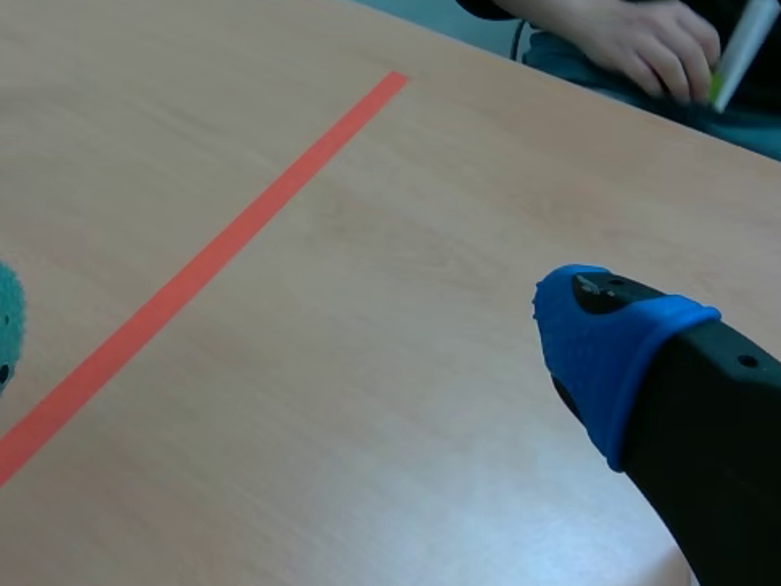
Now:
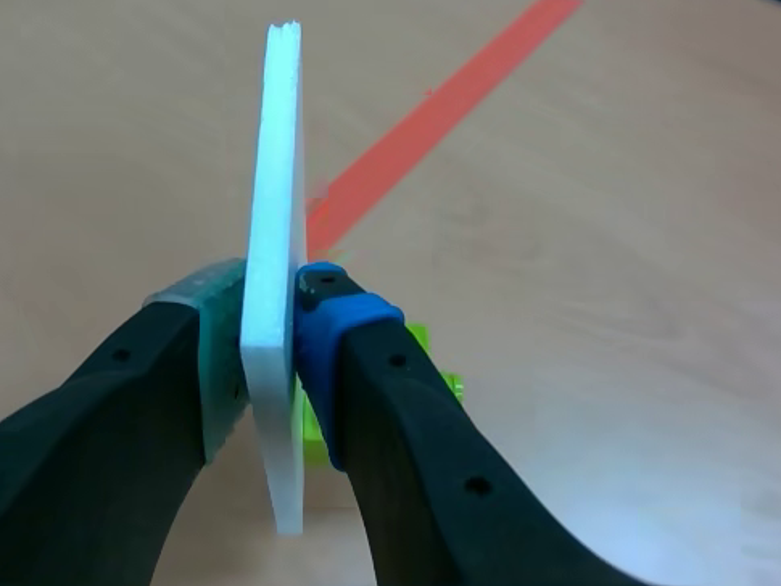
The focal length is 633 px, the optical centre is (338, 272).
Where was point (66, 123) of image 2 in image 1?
[97, 174]
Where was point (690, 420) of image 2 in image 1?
[446, 305]
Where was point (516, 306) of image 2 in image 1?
[359, 256]
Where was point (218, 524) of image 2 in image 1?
[209, 362]
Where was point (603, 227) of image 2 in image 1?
[410, 213]
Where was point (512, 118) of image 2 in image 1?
[362, 155]
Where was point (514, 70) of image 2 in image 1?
[364, 125]
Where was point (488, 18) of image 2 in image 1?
[350, 93]
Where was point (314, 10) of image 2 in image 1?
[240, 94]
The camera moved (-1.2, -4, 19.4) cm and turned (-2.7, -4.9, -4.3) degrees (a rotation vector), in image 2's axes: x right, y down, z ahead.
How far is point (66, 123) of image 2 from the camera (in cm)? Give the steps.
In image 1: (97, 174)
Lens distortion: small
Corrected for the turn = (97, 174) rotated by (2.7, 4.9, 4.3) degrees = (164, 131)
Shift in x = 164 - 66 = 98 px
Pixels from centre = 164 - 338 = -174 px
Depth = (focal length * move right - pixels from centre * move ahead) / shift = (633 * (-1.2) - (-174) * 19.4) / 98 = (-759.6 - (-3375.6)) / 98 = 2616 / 98 = 26.7 cm
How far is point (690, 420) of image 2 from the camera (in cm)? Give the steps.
In image 1: (446, 305)
Lens distortion: small
Corrected for the turn = (446, 305) rotated by (2.7, 4.9, 4.3) degrees = (501, 286)
Shift in x = 501 - 690 = -189 px
Pixels from centre = 501 - 338 = 163 px
Depth = (focal length * move right - pixels from centre * move ahead) / shift = (633 * (-1.2) - 163 * 19.4) / (-189) = (-759.6 - 3162.2) / (-189) = -3921.8 / (-189) = 20.8 cm
